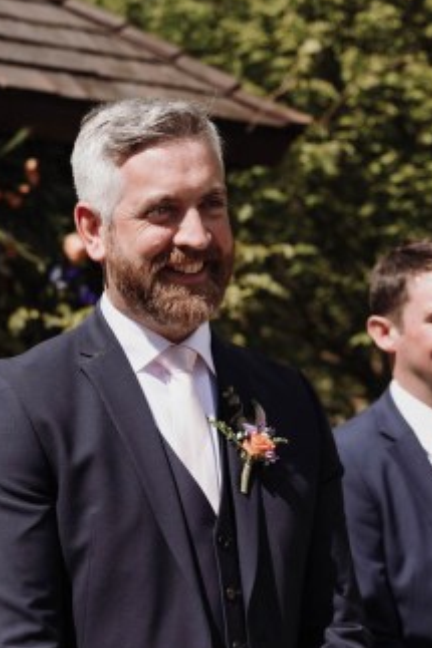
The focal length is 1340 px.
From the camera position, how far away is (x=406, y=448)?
10.9 feet

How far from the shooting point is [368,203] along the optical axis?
31.7 feet

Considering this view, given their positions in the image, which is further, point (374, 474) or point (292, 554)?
point (374, 474)

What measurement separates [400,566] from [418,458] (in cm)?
28

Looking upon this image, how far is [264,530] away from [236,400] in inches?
10.3

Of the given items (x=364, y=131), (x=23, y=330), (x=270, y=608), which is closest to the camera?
(x=270, y=608)

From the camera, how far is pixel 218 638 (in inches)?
89.9

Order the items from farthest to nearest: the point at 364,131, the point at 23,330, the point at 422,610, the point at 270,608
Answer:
1. the point at 364,131
2. the point at 23,330
3. the point at 422,610
4. the point at 270,608

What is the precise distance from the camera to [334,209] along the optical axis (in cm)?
992

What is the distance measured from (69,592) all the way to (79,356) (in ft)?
1.42

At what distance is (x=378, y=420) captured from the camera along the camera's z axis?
11.2 ft

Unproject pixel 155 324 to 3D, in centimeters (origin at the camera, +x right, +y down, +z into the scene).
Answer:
(-11, 0, 243)

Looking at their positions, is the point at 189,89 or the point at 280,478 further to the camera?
the point at 189,89

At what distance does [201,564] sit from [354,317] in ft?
25.8

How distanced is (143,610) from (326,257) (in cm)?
800

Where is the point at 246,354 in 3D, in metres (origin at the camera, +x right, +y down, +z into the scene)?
(0.06, 0.06, 2.71)

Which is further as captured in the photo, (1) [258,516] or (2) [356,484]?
(2) [356,484]

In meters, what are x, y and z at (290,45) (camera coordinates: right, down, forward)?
(0.52, -1.98, 9.63)

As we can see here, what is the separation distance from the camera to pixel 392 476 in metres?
3.27

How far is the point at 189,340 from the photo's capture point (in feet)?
8.24

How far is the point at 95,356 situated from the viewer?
243 centimetres

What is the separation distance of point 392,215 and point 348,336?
102 centimetres

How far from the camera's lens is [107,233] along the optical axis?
2408 mm
